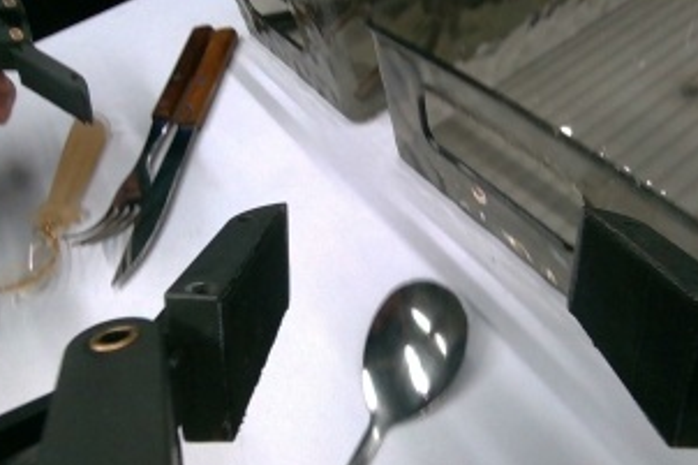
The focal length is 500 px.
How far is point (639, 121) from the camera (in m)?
0.239
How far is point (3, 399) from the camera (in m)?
0.211
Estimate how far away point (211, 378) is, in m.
0.070
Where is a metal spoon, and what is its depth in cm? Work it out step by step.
Location: (417, 334)
Opposite edges: (364, 375), (443, 391)
Span in pixels = sqrt((443 - 364)**2 + (391 - 375)**2) = 81 px
Actual span ~ 2.9 cm
Depth = focal length * actual span / span in pixels = 500 * 2.9 / 81 = 17.9 cm
